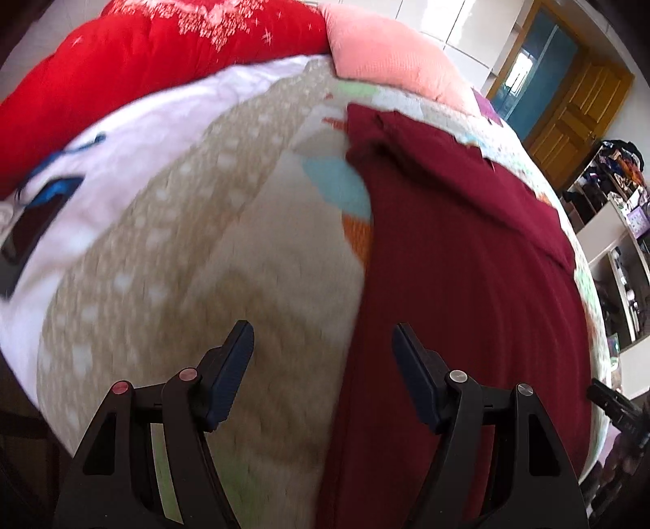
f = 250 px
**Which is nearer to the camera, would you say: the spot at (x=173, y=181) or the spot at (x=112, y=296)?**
the spot at (x=112, y=296)

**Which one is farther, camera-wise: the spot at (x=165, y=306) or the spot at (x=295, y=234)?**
the spot at (x=295, y=234)

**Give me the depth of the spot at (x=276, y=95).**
29.3 cm

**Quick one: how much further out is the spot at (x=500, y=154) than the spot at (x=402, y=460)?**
30.2 cm

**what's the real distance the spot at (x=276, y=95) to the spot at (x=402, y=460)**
41.4 cm

